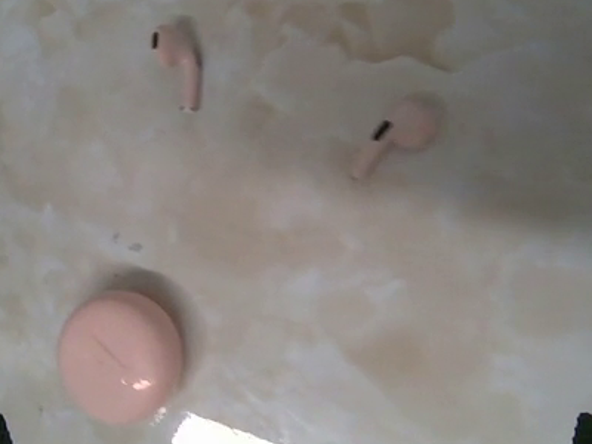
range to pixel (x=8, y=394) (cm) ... 24
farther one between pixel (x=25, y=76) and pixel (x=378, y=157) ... pixel (x=25, y=76)
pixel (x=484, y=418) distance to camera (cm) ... 19
